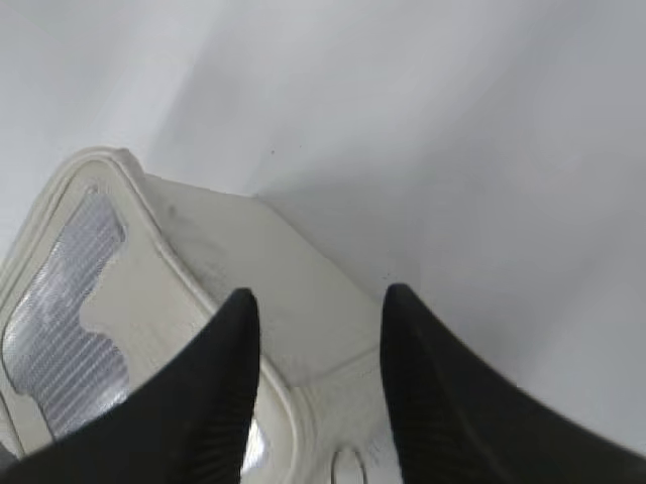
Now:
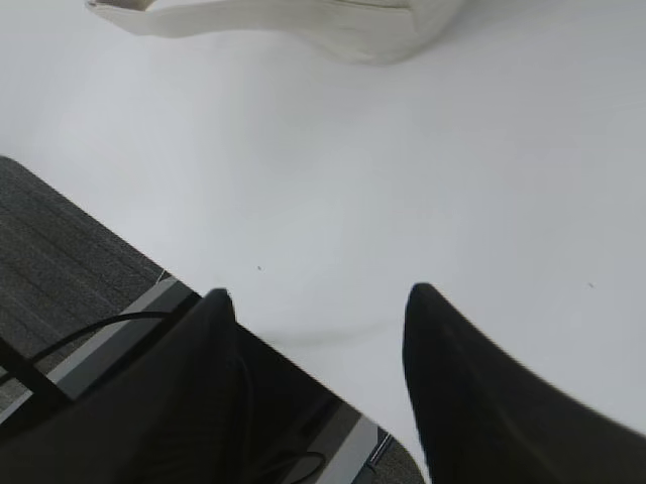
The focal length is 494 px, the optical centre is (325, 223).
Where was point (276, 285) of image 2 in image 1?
out of view
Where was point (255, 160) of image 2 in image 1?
out of view
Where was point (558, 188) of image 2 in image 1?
out of view
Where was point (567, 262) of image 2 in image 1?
out of view
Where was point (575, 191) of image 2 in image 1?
out of view
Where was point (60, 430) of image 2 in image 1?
on the gripper
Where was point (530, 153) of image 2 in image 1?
out of view
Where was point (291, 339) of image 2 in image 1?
out of view
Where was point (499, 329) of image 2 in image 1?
out of view
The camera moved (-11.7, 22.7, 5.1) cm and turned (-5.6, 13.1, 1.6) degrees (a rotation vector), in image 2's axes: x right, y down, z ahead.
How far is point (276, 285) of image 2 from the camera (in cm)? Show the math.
Same point in image 1: out of view, so can't triangulate
Depth by eye: about 30.1 cm
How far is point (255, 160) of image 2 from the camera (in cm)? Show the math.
Same point in image 1: out of view, so can't triangulate
Depth by eye: about 29.8 cm
